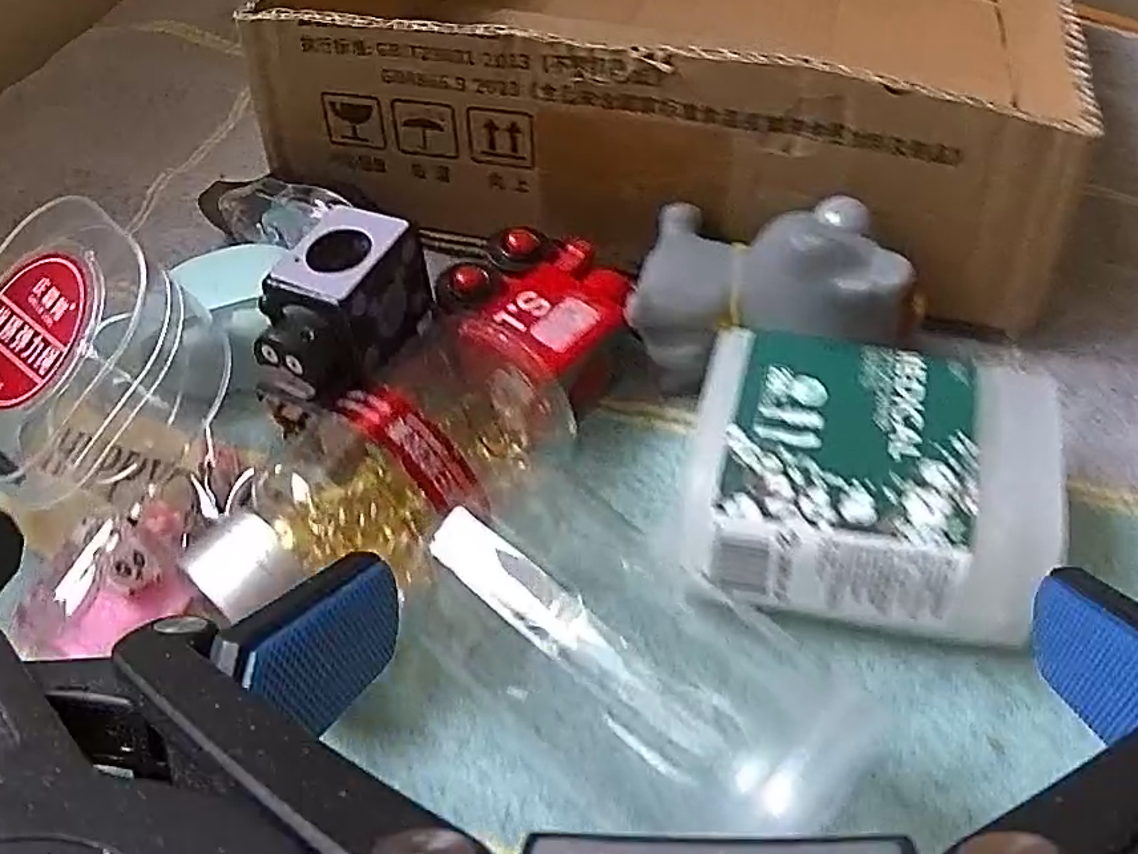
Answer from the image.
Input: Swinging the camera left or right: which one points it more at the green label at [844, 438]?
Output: right
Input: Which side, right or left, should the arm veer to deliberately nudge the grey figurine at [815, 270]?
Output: right
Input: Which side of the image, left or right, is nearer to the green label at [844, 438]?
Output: right
